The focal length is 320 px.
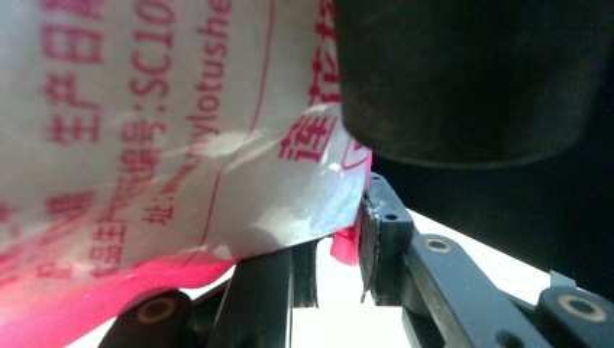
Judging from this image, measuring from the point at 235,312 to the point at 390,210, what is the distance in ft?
0.145

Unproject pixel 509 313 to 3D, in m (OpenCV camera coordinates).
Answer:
(0.034, 0.023, 0.052)

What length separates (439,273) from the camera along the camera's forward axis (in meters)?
0.062

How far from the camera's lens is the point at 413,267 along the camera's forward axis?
70mm

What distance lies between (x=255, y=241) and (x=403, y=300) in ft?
0.135

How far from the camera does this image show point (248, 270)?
6.5cm

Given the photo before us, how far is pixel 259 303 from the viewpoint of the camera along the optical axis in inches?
2.23

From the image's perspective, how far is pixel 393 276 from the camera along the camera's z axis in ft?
0.260

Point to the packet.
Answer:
(167, 138)

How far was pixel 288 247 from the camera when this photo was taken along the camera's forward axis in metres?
0.073

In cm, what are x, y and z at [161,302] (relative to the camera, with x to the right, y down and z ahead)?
(-2.8, 2.4, 6.0)

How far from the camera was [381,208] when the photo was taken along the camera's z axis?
8.1 cm

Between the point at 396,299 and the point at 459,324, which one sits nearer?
the point at 459,324

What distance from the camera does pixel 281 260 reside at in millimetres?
69

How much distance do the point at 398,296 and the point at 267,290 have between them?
0.039 meters
